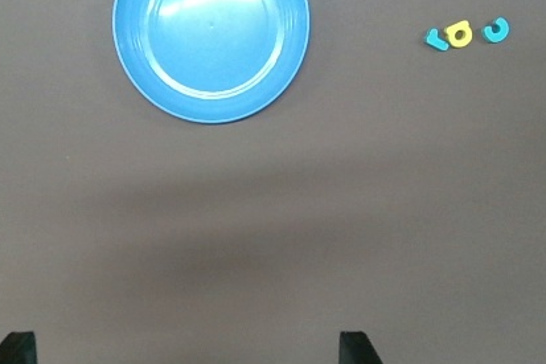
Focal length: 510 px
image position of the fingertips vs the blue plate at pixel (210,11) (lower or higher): lower
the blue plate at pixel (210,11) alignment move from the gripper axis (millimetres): left: 2; up: 171
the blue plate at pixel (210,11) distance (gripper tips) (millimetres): 419
